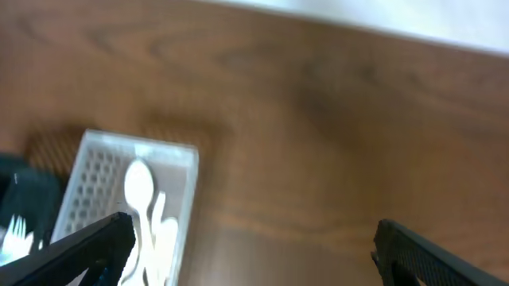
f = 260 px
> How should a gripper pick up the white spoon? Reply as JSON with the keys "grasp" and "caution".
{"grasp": "Close the fingers across the narrow handle.", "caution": "Approach from above and avoid bumping the container's sides or the other items next to it."}
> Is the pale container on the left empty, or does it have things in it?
It has things in it.
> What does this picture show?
A slightly blurry view over a brown wood-grain surface shows a light grey container holding white utensils at the left, part of a dark container beside it, and dark gripper fingers at the bottom corners.
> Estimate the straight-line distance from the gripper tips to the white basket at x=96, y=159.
Something like 267 mm.
